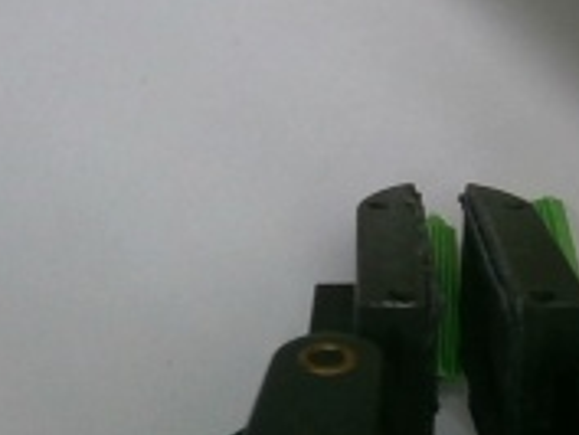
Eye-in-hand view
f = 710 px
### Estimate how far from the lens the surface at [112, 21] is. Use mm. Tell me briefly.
The z-distance from the camera to the surface at [112, 21] is 131 millimetres.

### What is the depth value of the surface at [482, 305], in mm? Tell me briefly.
Along the camera's viewing axis, the surface at [482, 305] is 81 millimetres out.

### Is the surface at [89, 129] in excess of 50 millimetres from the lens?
Yes.

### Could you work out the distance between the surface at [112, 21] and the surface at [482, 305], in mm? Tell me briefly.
Measured point to point, the surface at [112, 21] and the surface at [482, 305] are 86 millimetres apart.

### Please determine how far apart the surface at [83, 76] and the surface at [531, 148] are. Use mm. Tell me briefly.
The straight-line distance between the surface at [83, 76] and the surface at [531, 148] is 78 millimetres.

